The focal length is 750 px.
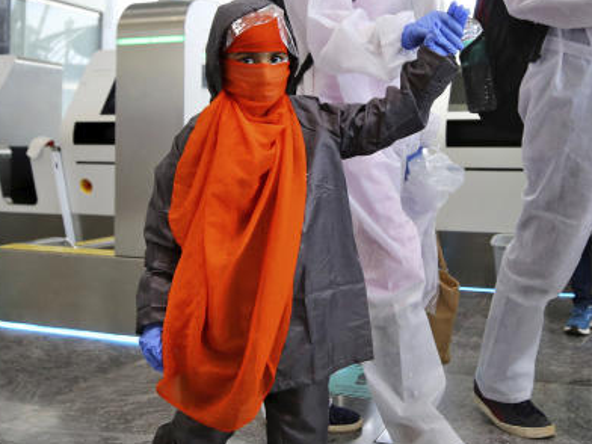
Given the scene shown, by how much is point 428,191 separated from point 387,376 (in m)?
0.44

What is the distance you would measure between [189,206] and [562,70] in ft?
3.00

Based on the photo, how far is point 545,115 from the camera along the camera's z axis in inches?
67.0

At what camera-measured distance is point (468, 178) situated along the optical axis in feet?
12.5

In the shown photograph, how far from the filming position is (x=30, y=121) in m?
5.46

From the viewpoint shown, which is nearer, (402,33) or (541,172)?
(402,33)

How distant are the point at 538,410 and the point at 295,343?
938 mm

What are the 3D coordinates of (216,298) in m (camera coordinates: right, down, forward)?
(-0.13, 0.13, 1.36)

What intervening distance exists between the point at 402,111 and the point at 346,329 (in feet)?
1.42

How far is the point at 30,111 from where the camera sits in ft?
17.9

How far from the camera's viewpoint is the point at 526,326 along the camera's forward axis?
1891 millimetres

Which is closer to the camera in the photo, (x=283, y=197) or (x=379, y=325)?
(x=283, y=197)

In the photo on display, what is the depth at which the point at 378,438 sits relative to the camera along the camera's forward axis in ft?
6.66

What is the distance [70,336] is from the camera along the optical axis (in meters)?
3.18

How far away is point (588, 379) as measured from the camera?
2418 mm

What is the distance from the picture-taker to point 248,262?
1.39 m

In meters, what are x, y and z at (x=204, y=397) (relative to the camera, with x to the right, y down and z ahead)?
(-0.15, 0.30, 1.39)

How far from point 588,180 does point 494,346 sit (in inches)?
21.6

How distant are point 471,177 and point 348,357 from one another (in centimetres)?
253

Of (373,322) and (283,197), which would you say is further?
(373,322)

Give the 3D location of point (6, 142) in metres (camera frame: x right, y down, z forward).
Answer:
(-1.83, -0.54, 5.20)
